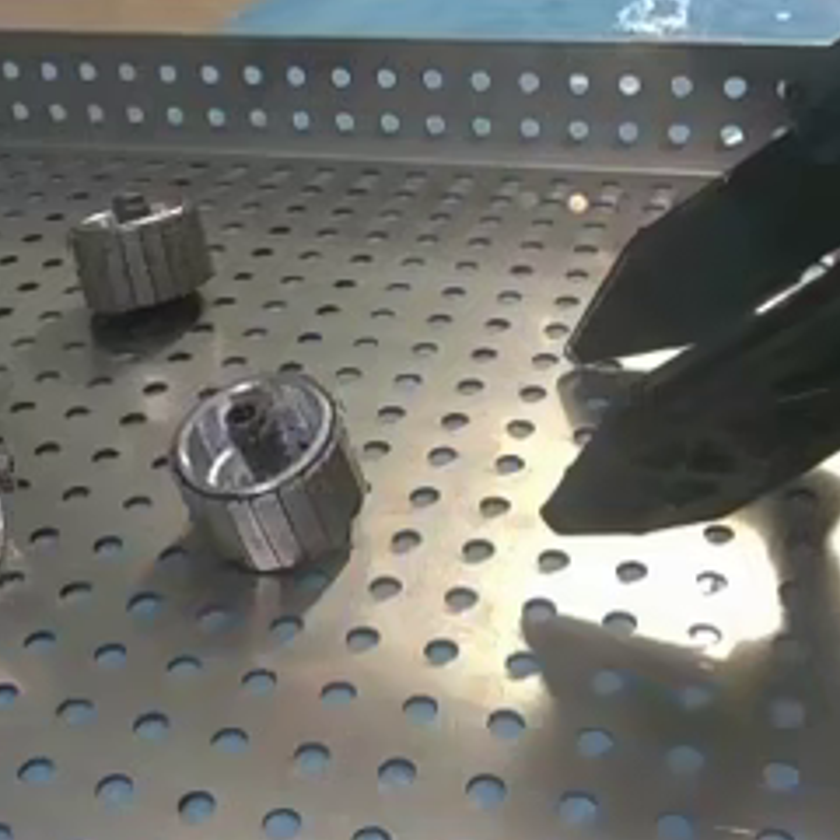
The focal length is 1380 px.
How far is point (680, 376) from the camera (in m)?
0.243
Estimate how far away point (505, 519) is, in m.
0.282
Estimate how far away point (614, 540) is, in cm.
27.3
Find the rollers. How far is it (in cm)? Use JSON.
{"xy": [257, 474], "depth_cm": 28.7}
